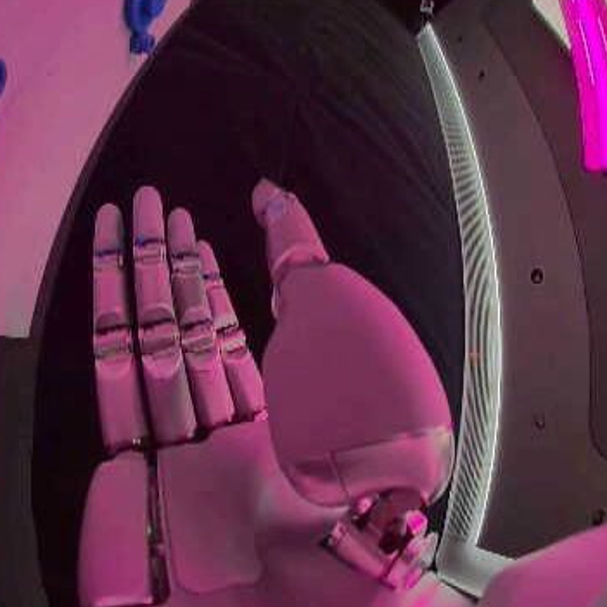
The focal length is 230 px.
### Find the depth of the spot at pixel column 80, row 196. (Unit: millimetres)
135 millimetres.

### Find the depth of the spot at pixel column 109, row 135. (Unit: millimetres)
150 millimetres.

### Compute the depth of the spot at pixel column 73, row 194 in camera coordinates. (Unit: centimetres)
12.7 centimetres.

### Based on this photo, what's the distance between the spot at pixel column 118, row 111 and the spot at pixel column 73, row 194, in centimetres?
8.2 centimetres.

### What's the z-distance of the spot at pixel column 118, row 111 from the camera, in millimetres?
148 millimetres.

